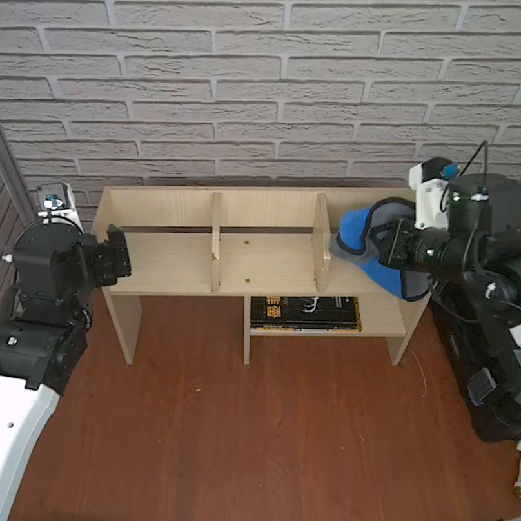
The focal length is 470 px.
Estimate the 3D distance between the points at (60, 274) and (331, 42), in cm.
68.8
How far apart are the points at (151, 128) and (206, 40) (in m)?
0.223
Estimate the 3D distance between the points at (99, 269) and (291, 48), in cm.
57.6
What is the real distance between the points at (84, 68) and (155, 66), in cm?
13.9
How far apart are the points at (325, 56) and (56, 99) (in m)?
0.546
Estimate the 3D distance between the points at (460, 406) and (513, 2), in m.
0.752
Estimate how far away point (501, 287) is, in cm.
45.8
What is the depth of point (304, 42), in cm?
86.9
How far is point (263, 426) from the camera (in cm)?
92.7
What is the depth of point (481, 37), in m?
0.860
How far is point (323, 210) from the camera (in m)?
0.793
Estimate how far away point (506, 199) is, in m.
0.467
